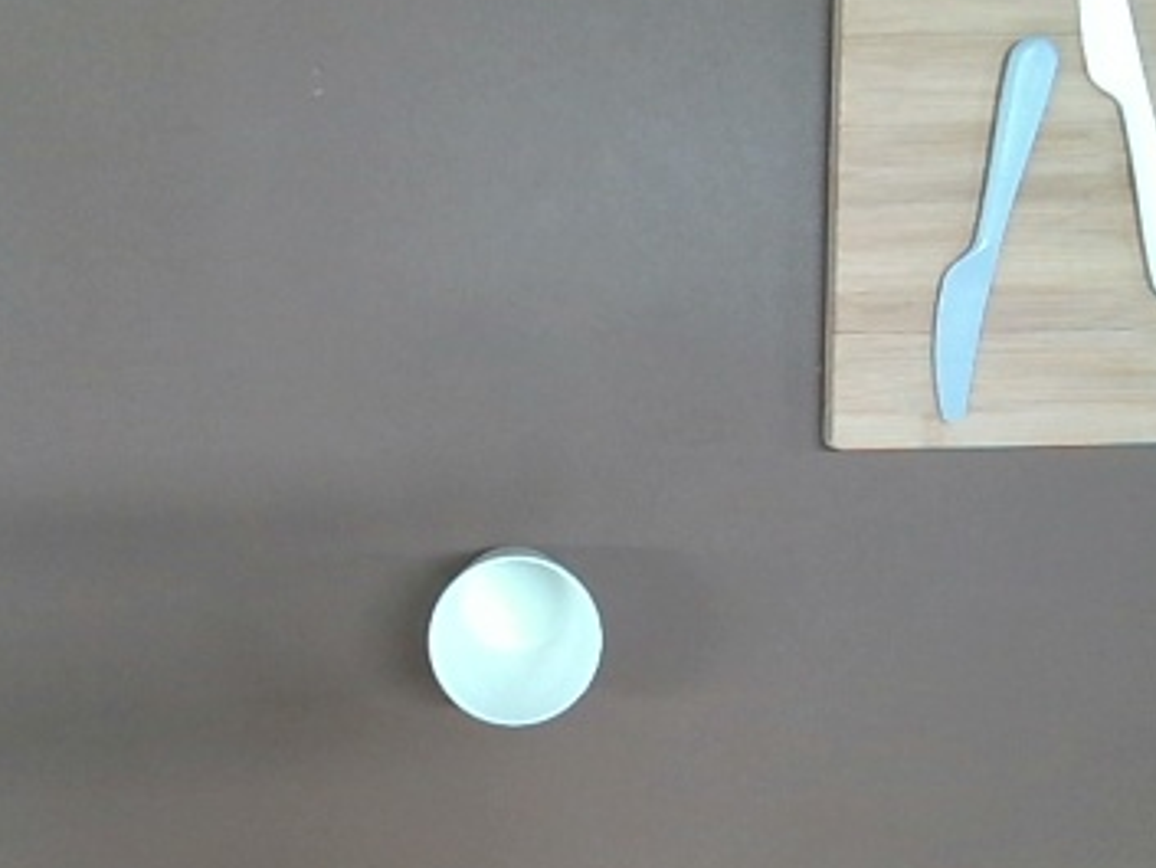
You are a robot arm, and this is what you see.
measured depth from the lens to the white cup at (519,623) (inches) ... 23.4
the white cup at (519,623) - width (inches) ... 3.0
